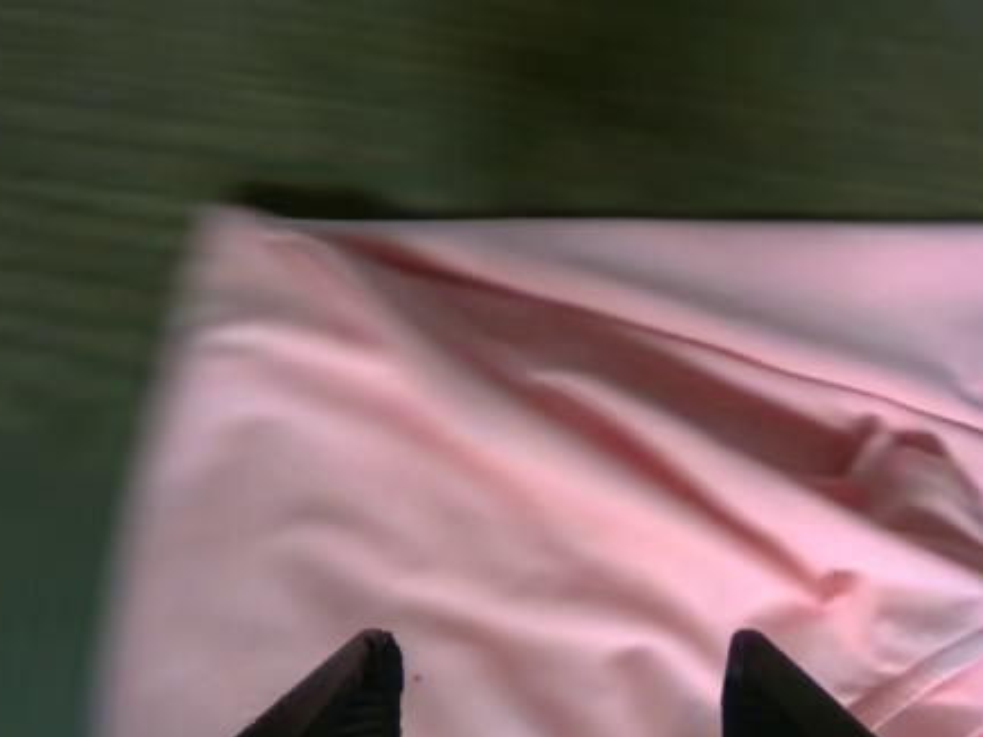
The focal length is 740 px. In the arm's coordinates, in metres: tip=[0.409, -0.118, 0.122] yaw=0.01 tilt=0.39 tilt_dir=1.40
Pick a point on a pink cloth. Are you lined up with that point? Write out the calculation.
Pink cloth: pixel (561, 444)
Going straight down, the gripper lands at: (517, 486)
Error right in the picture ≈ 0.014 m
Error up in the picture ≈ 0.013 m
Picture right, in the arm's axes = (cos(yaw), sin(yaw)) = (cos(0.01), sin(0.01)) = (1.000, 0.010)
Picture up, in the arm's axes = (-sin(yaw), cos(yaw)) = (-0.010, 1.000)
Move = error right × picture right + error up × picture up = 0.014 × (1.000, 0.010) + 0.013 × (-0.010, 1.000) = (0.014, 0.013) m
Target = tip + move = (0.409, -0.118) + (0.014, 0.013) = (0.423, -0.105) m
Distance to move = √(0.014² + 0.013²) = 0.019 m
Lined up (within 0.02 m)? 0.019 < 0.02, so yes
